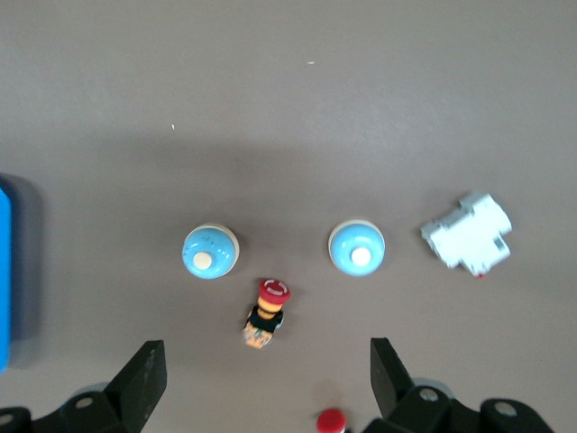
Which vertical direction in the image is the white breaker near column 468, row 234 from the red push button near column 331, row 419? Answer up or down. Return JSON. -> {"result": "up"}
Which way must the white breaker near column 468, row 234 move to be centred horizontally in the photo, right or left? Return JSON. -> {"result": "left"}
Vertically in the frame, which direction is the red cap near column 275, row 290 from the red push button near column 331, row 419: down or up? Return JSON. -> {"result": "up"}
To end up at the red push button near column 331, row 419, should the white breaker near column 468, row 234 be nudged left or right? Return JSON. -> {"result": "left"}
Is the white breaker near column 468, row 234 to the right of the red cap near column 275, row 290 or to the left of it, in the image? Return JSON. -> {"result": "right"}
